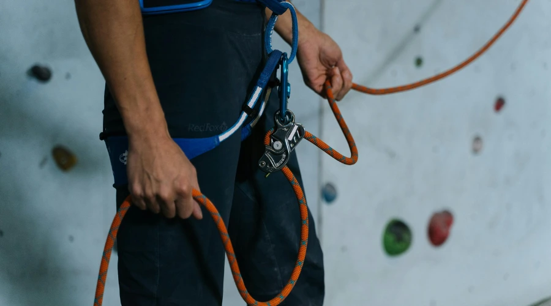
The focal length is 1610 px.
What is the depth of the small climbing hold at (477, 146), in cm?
366.0
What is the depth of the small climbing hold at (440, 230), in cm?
359.8
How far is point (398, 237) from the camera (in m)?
3.354
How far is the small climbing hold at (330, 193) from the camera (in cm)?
302.4
